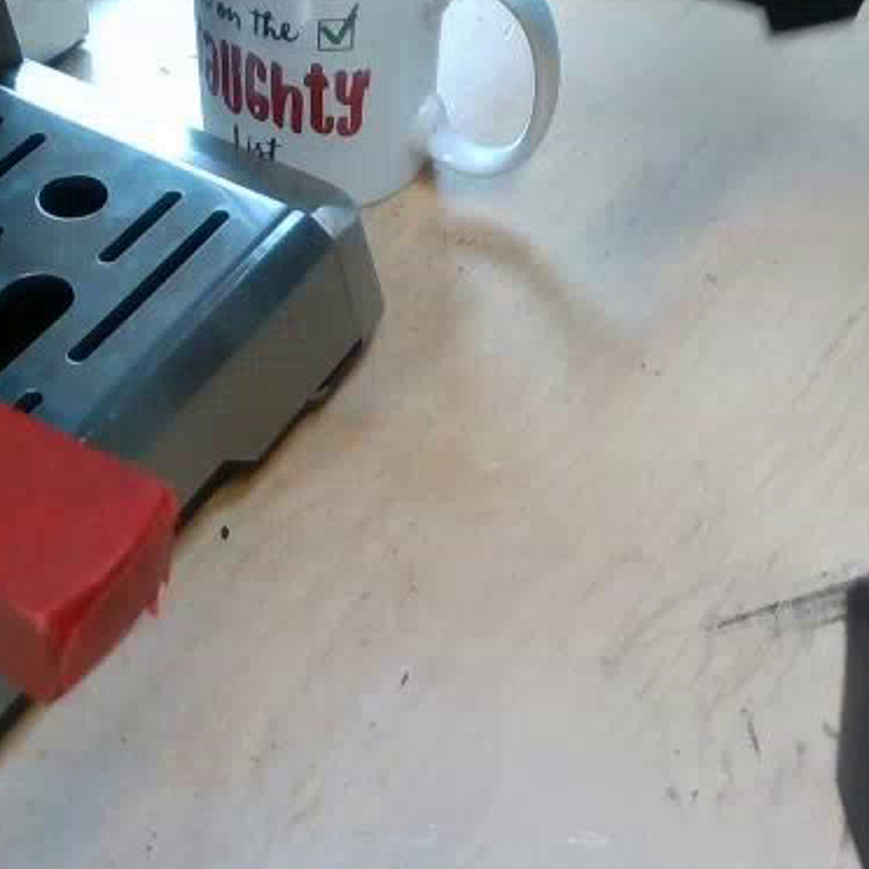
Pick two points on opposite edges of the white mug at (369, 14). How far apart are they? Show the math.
Actual size: about 10.9 cm
Opposite edges: (197, 28), (546, 1)
Apparent size = sqrt((546 - 197)^2 + (28 - 1)^2) = 350 px
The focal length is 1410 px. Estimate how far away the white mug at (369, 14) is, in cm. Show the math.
Depth = focal length * actual size / apparent size = 1410 * 10.9 / 350 = 43.9 cm
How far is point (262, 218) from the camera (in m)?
0.38
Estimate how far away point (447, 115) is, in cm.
48.5
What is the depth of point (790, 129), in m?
0.52
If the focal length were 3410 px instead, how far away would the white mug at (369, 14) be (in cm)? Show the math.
Depth = focal length * actual size / apparent size = 3410 * 10.9 / 350 = 106.2 cm
